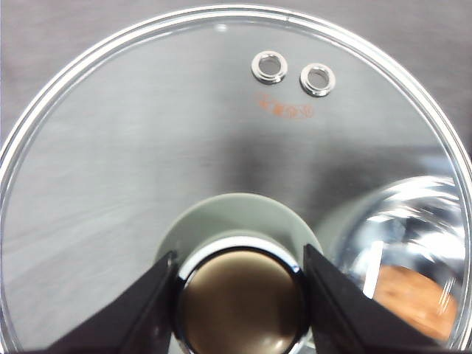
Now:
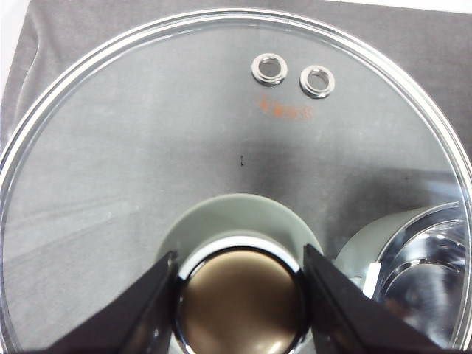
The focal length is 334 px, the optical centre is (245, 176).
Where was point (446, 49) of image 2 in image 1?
[398, 29]
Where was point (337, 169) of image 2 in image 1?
[301, 159]
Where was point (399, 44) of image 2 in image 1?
[351, 29]
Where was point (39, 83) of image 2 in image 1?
out of view
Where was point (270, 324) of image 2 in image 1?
on the gripper
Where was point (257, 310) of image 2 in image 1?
on the gripper
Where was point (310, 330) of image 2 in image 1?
on the gripper
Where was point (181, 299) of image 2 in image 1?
on the gripper
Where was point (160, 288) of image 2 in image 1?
on the gripper
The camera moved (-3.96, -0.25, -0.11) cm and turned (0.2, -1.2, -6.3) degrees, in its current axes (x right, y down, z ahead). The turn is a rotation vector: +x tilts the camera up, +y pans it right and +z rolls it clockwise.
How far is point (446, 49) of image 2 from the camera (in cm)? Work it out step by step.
Match in image 1: (398, 29)
Lens distortion: small
Without the rotation = (398, 29) rotated by (-0.2, 1.2, 6.3) degrees = (422, 47)
Parallax in x = 422 - 446 = -24 px
Pixels from centre = 422 - 245 = 177 px
Depth = (focal length * move right - pixels from centre * move ahead) / parallax = (334 * (-3.96) - 177 * (-0.11)) / (-24) = (-1322.64 - (-19.47)) / (-24) = -1303.17 / (-24) = 54.3 cm
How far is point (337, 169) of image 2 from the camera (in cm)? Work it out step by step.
Match in image 1: (301, 159)
Lens distortion: small
Without the rotation = (301, 159) rotated by (-0.2, 1.2, 6.3) degrees = (310, 167)
Parallax in x = 310 - 337 = -27 px
Pixels from centre = 310 - 245 = 65 px
Depth = (focal length * move right - pixels from centre * move ahead) / parallax = (334 * (-3.96) - 65 * (-0.11)) / (-27) = (-1322.64 - (-7.15)) / (-27) = -1315.49 / (-27) = 48.7 cm
